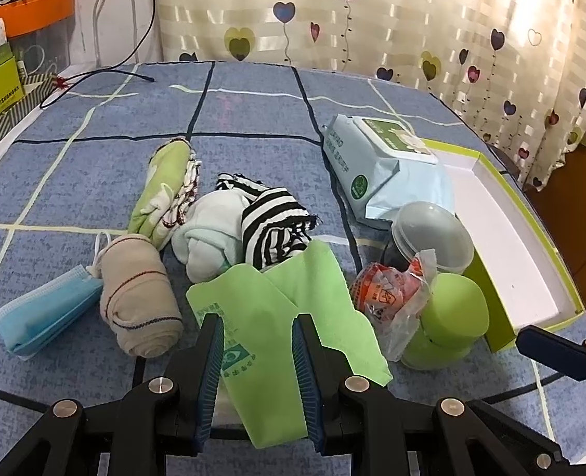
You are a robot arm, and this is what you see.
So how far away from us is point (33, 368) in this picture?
15.2cm from the camera.
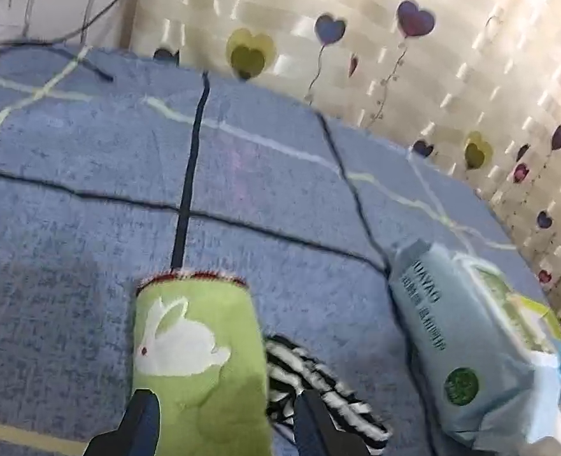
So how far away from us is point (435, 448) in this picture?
19.8cm from the camera.
